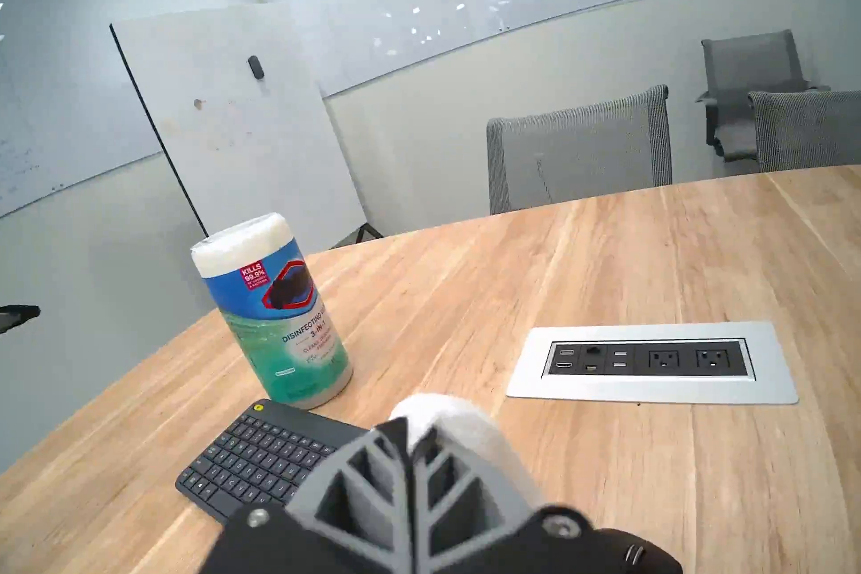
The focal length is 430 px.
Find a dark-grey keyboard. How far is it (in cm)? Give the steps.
Pixel: (268, 450)
Edges: (207, 512), (313, 413)
Span in the image = √((313 − 207)² + (512 − 413)²) = 145 px
Actual span ≈ 13.9 cm
Distance = focal length × actual span ÷ span in the image = 430 × 13.9 ÷ 145 = 41.2 cm
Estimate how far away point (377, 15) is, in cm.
246.4
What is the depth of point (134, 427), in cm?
59.8
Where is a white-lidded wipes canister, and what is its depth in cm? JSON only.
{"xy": [253, 266], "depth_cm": 42.4}
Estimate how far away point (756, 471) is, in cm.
26.0
